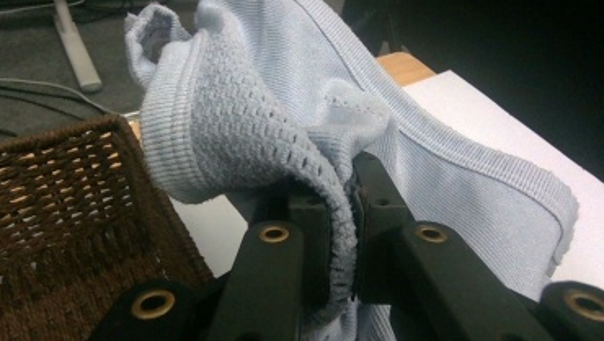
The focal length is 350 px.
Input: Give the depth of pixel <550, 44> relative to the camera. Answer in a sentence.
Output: Seen from the camera, pixel <550, 44> lies at a depth of 33.6 in.
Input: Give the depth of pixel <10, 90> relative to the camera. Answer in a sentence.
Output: Seen from the camera, pixel <10, 90> lies at a depth of 46.3 in.
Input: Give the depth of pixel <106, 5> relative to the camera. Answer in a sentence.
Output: Seen from the camera, pixel <106, 5> lies at a depth of 62.5 in.
